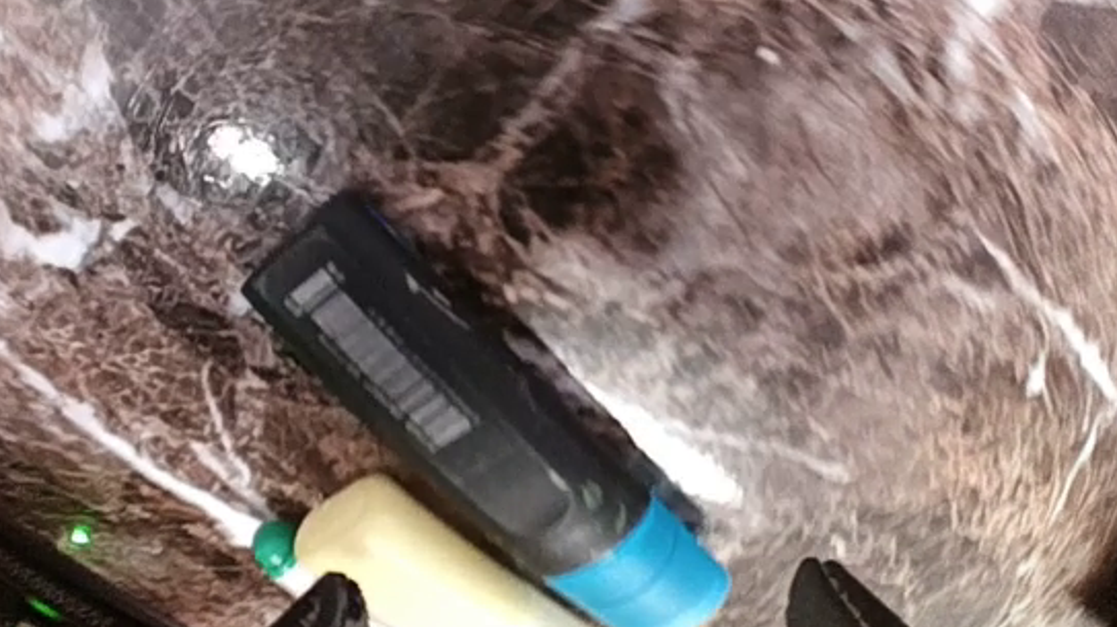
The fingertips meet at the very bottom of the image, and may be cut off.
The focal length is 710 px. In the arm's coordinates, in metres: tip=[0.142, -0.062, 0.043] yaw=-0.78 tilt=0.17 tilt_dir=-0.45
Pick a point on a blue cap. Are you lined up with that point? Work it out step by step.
Blue cap: pixel (659, 584)
Going straight down, the gripper lands at: (564, 525)
Gap right in the image ≈ 0.017 m
Gap up in the image ≈ -0.020 m
Image right, in the arm's axes = (cos(yaw), sin(yaw)) = (cos(-0.78), sin(-0.78)) = (0.711, -0.703)
Image up, in the arm's axes = (-sin(yaw), cos(yaw)) = (0.703, 0.711)
Move = gap right · image right + gap up · image up = 0.017 · (0.711, -0.703) + (-0.020) · (0.703, 0.711) = (-0.002, -0.026) m
Goal = tip + move = (0.142, -0.062) + (-0.002, -0.026) = (0.140, -0.088) m
Length of the move = √((-0.002)² + (-0.026)²) = 0.026 m
Lined up (within 0.02 m)? 0.026 ≥ 0.02, so no
